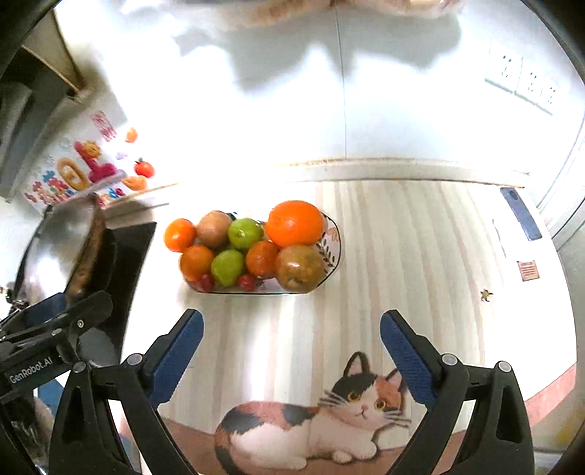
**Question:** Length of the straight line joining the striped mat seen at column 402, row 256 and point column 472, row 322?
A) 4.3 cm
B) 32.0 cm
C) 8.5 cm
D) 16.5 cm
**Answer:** D

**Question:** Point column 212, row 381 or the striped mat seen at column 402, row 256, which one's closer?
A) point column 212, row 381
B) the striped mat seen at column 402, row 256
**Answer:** A

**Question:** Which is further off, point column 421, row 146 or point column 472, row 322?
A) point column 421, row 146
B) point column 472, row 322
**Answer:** A

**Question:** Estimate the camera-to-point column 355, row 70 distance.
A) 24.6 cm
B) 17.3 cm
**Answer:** A

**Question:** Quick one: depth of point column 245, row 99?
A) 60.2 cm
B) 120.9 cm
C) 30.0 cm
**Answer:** C

